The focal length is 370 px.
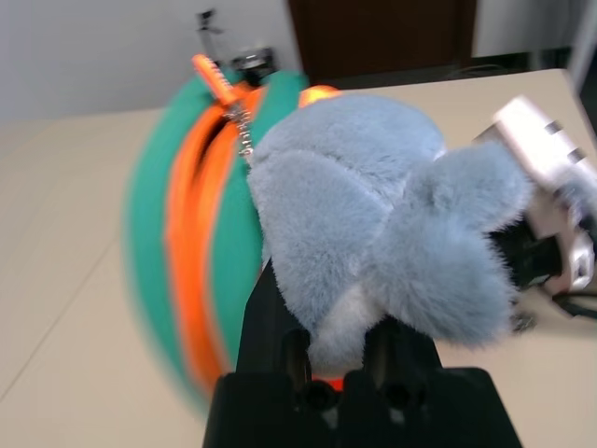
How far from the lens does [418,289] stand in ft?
0.243

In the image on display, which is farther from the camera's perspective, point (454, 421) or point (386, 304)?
point (386, 304)

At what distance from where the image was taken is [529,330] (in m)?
0.308

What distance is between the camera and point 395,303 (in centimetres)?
7.6

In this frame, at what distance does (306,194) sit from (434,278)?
37mm

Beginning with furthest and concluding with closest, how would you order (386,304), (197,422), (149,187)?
(197,422), (149,187), (386,304)

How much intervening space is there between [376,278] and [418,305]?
0.010 meters

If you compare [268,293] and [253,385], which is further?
[268,293]

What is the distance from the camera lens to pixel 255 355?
7.7 cm

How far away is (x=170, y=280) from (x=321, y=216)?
0.286ft

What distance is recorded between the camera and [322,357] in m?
0.084

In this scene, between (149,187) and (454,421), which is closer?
(454,421)

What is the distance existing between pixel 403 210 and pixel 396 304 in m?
0.021

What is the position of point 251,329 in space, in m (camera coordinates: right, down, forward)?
(-0.011, 0.023, 0.082)

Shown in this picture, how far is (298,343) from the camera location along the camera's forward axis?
7.9 centimetres

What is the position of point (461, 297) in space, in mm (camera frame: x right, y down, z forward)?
(32, 14, 72)

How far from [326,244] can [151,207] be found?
99 millimetres

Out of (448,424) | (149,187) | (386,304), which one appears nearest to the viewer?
(448,424)

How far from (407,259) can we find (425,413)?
3.0 centimetres

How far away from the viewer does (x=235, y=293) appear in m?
0.147

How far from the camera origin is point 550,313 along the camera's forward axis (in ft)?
1.032

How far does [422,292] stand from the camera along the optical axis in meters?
0.074

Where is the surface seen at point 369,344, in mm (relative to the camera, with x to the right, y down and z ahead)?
(15, 26, 80)
